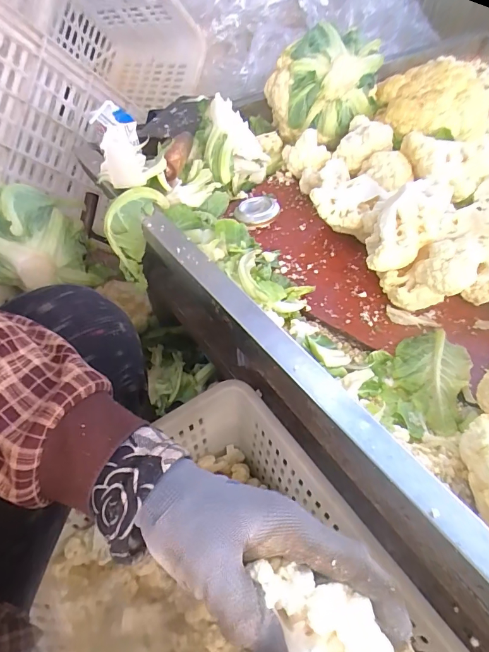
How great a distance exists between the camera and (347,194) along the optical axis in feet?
1.577

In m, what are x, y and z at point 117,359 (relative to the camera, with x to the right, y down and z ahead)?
(-0.119, 0.032, 0.367)

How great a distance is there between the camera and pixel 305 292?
45.4 centimetres

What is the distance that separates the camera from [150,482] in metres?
0.223

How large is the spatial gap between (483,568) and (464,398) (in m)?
0.171

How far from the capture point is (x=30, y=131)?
618mm

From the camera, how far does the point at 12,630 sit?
0.904 ft

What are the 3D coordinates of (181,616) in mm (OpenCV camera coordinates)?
(-81, 371, 501)

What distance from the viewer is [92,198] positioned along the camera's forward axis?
645mm

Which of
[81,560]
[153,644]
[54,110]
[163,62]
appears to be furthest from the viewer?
[163,62]

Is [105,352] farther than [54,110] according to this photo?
No

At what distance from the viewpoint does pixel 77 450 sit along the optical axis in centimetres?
25.2

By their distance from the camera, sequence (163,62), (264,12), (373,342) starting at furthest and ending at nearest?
(163,62)
(264,12)
(373,342)

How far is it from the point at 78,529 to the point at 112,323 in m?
0.356

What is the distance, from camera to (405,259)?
0.418m

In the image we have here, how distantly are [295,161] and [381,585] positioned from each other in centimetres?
56.2

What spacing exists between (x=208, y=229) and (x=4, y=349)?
12.26 inches

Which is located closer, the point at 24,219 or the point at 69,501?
the point at 69,501

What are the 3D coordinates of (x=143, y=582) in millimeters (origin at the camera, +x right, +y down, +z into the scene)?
(-136, 344, 528)

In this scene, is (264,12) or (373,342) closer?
(373,342)

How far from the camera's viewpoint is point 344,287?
470 millimetres

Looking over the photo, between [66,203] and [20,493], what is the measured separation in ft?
1.668

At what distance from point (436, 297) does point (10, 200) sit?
54.8cm
